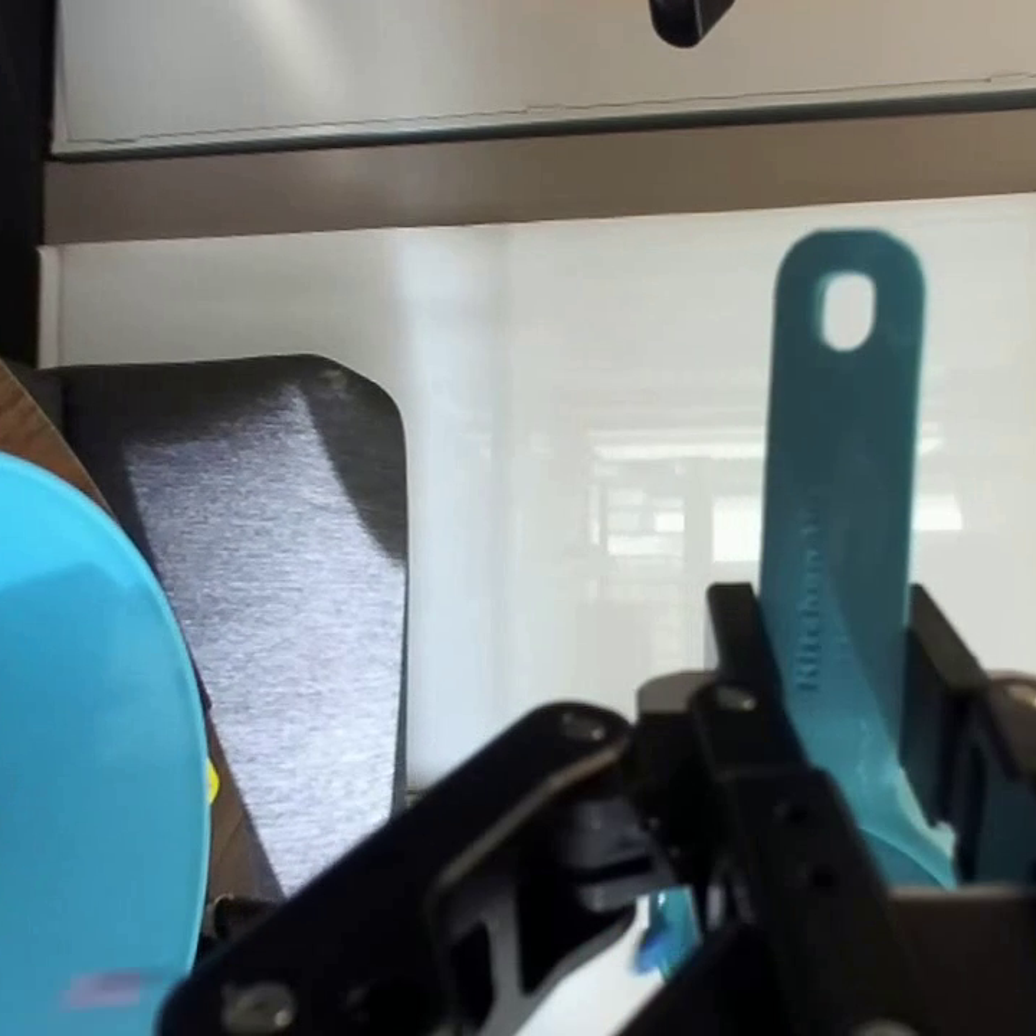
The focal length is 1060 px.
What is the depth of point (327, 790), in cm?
117.7
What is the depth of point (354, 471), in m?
1.206
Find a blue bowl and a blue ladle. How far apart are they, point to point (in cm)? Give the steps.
Blue bowl: pixel (64, 691), depth ≈ 25.2 cm
Blue ladle: pixel (846, 419), depth ≈ 15.8 cm
Difference across the image ≈ 17.7 cm
Depth difference = 25.2 − 15.8 = 9.4 cm
Total distance = √(difference across the image² + depth difference²) = √(17.7² + 9.4²) = 20.0 cm
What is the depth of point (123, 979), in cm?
25.8
